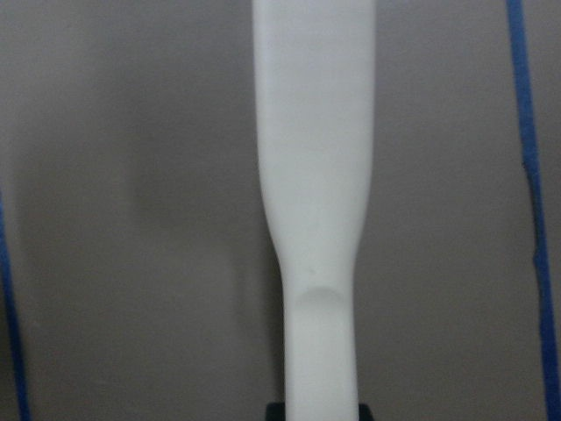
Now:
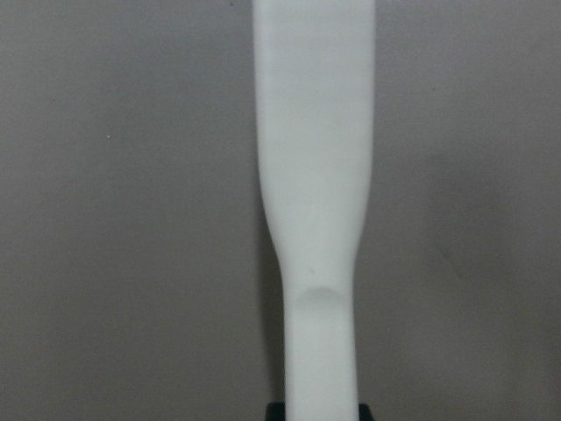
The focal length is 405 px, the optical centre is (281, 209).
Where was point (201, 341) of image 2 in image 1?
[391, 300]
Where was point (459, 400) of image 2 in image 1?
out of view
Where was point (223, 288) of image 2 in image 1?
[410, 252]
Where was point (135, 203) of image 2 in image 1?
hidden
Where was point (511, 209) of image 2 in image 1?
out of view
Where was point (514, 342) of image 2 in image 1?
out of view
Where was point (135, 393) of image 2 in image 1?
hidden
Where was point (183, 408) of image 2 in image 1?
[378, 359]
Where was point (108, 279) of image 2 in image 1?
hidden
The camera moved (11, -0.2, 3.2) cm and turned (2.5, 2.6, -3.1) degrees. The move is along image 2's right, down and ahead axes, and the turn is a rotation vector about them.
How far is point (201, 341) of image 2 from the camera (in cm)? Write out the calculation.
Match in image 1: (391, 300)
Lens distortion: small
Without the rotation = (391, 300) rotated by (-2.5, -2.6, 3.1) degrees = (367, 323)
Parallax in x = 367 - 201 = 166 px
Pixels from centre = 367 - 281 = 86 px
Depth = (focal length × move right - pixels from centre × move ahead) / parallax = (405 × 11 - 86 × 3.2) / 166 = (4455 - 275.2) / 166 = 4179.8 / 166 = 25.2 cm
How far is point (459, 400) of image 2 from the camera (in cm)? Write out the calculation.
Match in image 1: out of view, so can't triangulate
Estimated depth ≈ 24.0 cm
